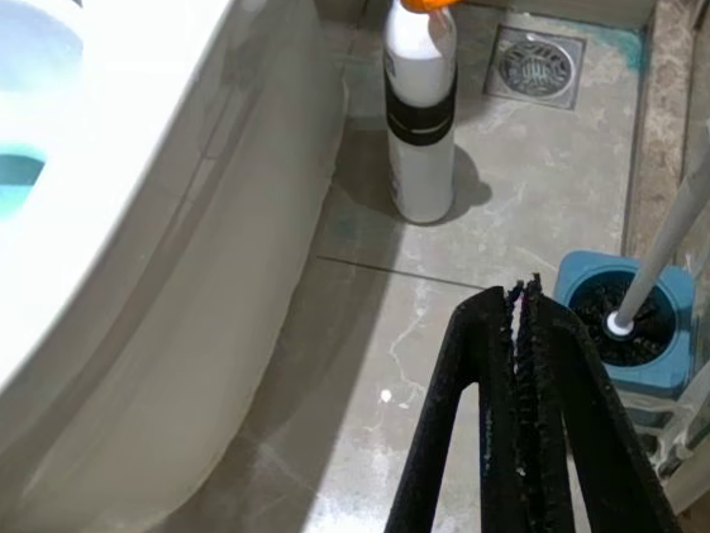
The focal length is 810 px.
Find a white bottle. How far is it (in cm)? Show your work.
Location: (419, 31)
Edge pixels: (385, 92), (455, 96)
Span in the image = sqrt((455 - 385)^2 + (96 - 92)^2) = 70 px
Actual span ≈ 5.6 cm
Depth = focal length * actual span / span in the image = 810 * 5.6 / 70 = 64.8 cm
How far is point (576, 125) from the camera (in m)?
0.85
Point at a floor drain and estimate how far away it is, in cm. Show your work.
Location: (537, 56)
Edge pixels: (491, 60), (576, 74)
Span in the image = sqrt((576 - 491)^2 + (74 - 60)^2) = 86 px
Actual span ≈ 9.4 cm
Depth = focal length * actual span / span in the image = 810 * 9.4 / 86 = 88.5 cm
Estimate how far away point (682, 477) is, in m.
0.55
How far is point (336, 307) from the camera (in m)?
0.78
